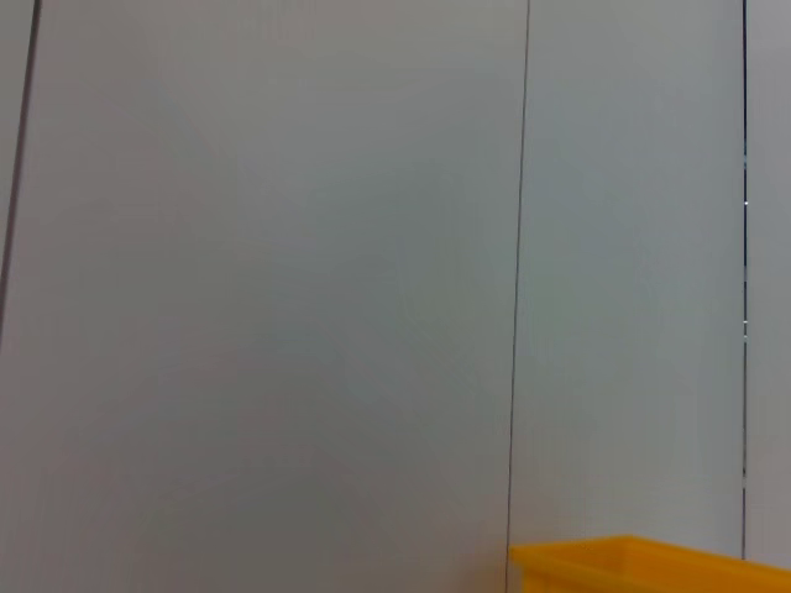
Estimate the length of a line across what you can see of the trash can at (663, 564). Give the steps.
Real size ≈ 18.0 cm
Endpoints: (513, 564), (761, 564)
Apparent size = 761 − 513 = 248 px
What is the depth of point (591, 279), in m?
0.721
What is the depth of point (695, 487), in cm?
81.7
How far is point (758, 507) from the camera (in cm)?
86.9
